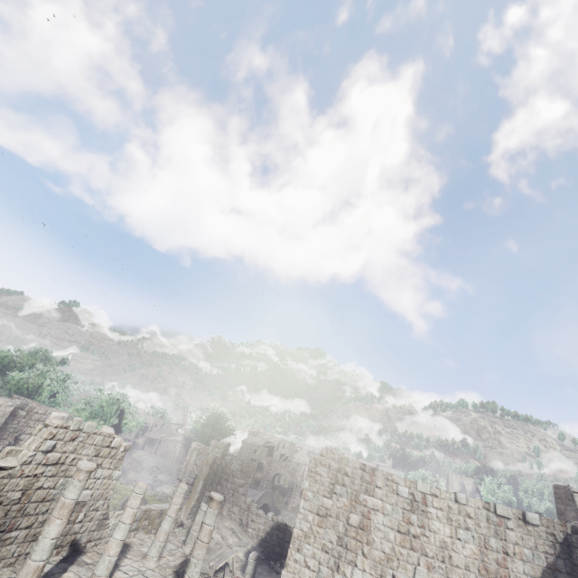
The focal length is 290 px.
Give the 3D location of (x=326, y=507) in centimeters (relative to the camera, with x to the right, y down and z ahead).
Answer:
(163, 947, 1255)

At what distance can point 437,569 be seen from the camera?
11.2 metres

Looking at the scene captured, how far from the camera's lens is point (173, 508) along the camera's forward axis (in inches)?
577

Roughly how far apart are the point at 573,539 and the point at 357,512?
7799 millimetres

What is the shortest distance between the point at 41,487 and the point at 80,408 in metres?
21.9

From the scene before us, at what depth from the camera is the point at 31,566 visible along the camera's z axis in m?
8.39

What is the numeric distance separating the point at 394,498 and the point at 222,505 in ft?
49.9

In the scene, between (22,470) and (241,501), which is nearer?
(22,470)

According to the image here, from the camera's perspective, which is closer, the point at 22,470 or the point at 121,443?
the point at 22,470

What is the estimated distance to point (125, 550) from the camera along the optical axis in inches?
562

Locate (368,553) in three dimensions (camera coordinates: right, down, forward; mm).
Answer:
(3267, 10797, 11812)

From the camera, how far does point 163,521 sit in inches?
567

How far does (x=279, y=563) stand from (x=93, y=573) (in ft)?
40.2

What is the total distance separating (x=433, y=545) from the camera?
38.1ft

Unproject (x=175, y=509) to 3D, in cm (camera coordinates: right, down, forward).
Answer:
(-576, 1122, 1468)

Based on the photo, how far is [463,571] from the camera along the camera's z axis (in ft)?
36.2

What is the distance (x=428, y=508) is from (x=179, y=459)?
71.8 m

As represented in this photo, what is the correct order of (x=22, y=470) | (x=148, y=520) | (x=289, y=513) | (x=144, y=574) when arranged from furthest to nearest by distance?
1. (x=289, y=513)
2. (x=148, y=520)
3. (x=144, y=574)
4. (x=22, y=470)

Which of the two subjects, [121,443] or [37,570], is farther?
[121,443]

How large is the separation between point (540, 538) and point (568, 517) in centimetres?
2424

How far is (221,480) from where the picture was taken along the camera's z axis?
22.8 m

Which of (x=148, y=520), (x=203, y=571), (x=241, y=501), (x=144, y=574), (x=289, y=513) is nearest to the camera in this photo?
(x=144, y=574)

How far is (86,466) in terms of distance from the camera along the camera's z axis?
31.7 ft
